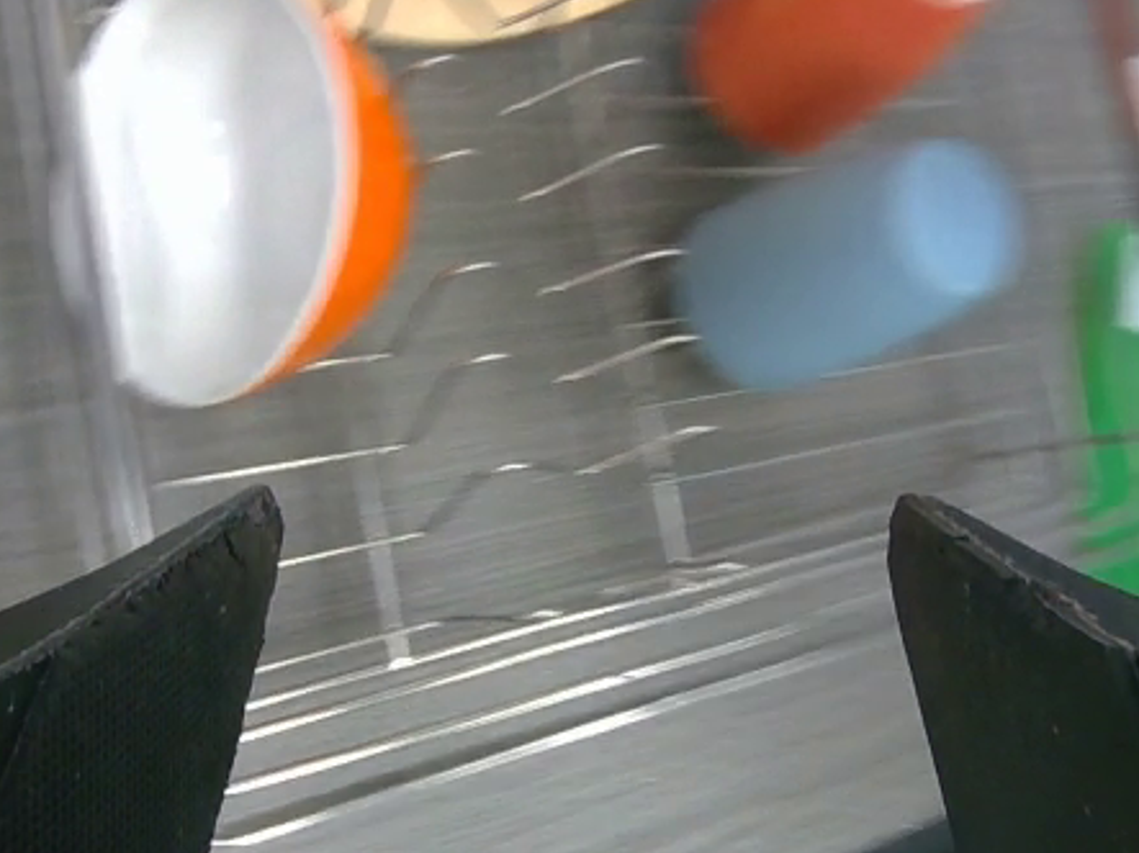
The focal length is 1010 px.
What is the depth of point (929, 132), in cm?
51.0
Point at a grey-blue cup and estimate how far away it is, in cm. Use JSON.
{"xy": [816, 273], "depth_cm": 33.0}
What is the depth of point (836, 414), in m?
0.45
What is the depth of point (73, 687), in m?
0.09
